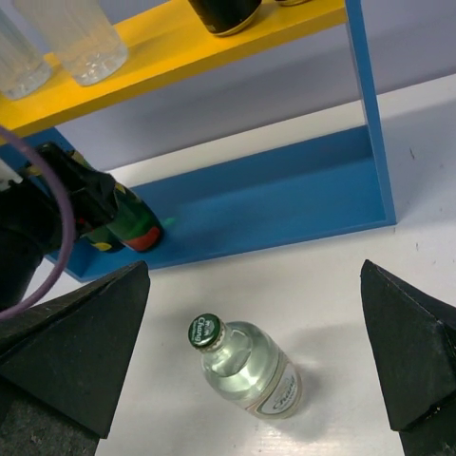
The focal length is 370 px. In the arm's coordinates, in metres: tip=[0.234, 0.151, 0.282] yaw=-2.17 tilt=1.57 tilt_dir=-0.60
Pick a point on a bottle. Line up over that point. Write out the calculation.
Bottle: pixel (249, 370)
Going straight down, the gripper lands at: (372, 424)
Error right in the image ≈ -0.074 m
Error up in the image ≈ 0.022 m
Image right, in the arm's axes = (cos(yaw), sin(yaw)) = (cos(-2.17), sin(-2.17)) = (-0.564, -0.826)
Image up, in the arm's axes = (-sin(yaw), cos(yaw)) = (0.826, -0.564)
Move = error right × image right + error up × image up = -0.074 × (-0.564, -0.826) + 0.022 × (0.826, -0.564) = (0.060, 0.049) m
Goal = tip + move = (0.234, 0.151) + (0.060, 0.049) = (0.294, 0.200) m
Length of the move = √(0.060² + 0.049²) = 0.077 m
Already lined up (within 0.02 m)? 0.077 ≥ 0.02, so no
